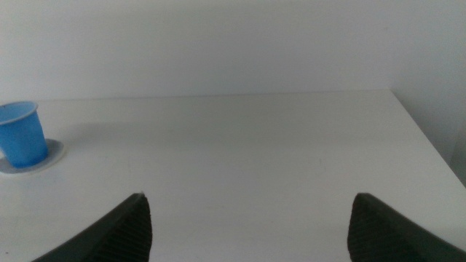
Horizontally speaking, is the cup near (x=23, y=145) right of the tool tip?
no

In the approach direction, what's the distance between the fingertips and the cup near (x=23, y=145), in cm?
31.0cm

